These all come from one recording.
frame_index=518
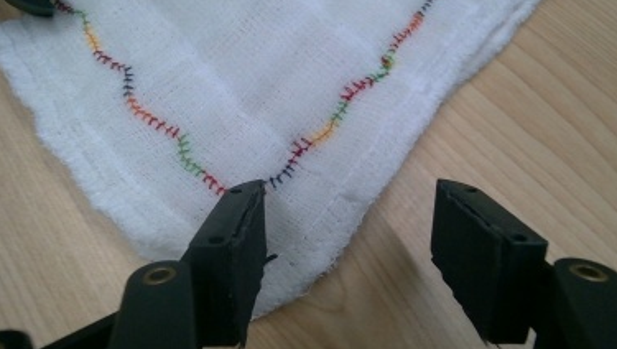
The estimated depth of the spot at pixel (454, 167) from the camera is 12.8 cm.
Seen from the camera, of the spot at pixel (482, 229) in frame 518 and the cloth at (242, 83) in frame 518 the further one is the cloth at (242, 83) in frame 518.
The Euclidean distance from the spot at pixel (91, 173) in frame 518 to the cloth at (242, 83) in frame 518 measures 5.3 cm.
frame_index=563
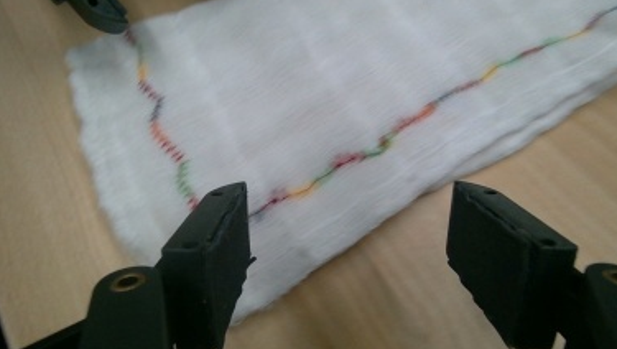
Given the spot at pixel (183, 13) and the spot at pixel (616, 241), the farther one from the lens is the spot at pixel (183, 13).
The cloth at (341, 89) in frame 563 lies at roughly 16.4 cm from the camera.
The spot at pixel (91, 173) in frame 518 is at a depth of 10.0 cm.
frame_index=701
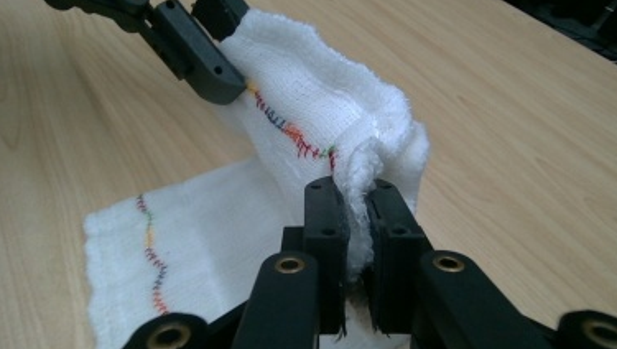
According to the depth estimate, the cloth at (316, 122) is 10.4 cm from the camera.
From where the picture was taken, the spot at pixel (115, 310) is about 16.7 cm away.
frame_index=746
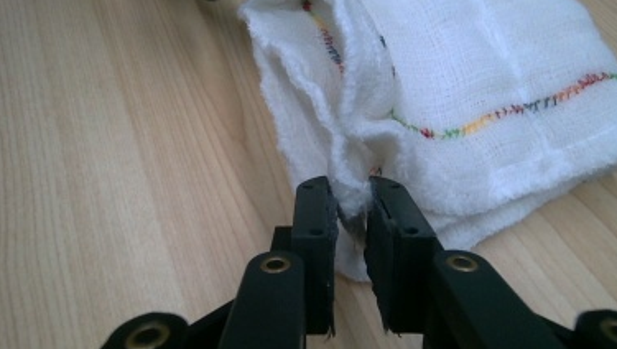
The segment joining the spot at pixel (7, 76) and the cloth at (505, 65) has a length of 20.5 cm.
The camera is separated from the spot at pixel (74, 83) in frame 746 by 15.7 cm.
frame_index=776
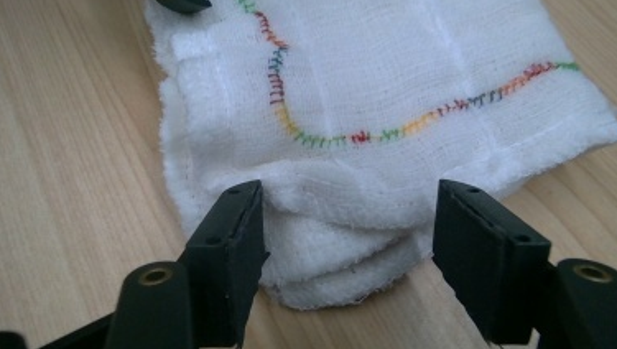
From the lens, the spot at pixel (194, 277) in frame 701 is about 17.9 cm away.
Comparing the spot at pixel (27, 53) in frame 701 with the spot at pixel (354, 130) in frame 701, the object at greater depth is the spot at pixel (27, 53) in frame 701.
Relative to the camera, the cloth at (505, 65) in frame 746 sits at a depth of 12.9 cm.
